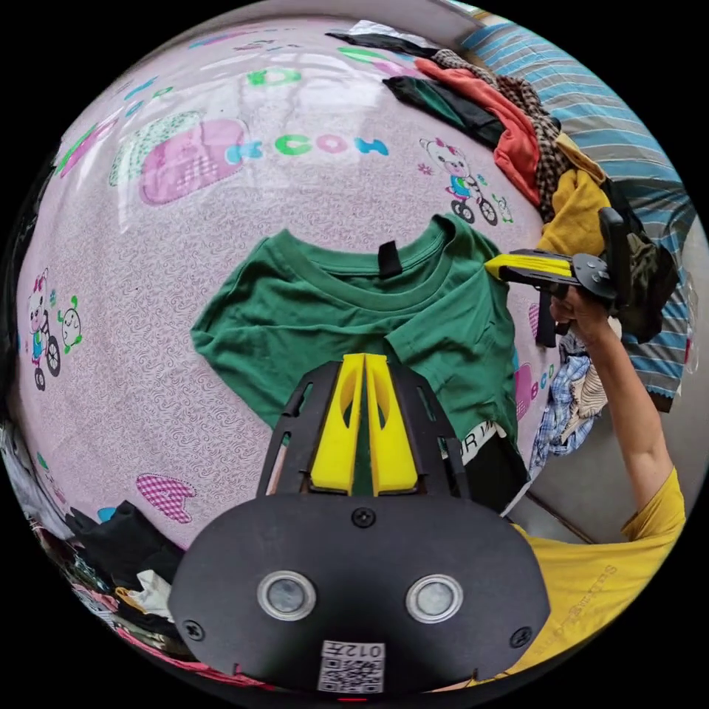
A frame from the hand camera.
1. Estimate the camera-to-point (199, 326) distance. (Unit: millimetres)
137 mm.
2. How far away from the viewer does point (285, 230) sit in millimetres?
147 mm.
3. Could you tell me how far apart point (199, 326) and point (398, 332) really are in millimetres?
174 mm.
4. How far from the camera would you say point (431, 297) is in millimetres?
211 mm.
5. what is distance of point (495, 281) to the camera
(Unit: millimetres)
229 mm.
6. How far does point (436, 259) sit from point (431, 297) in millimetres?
45 mm.
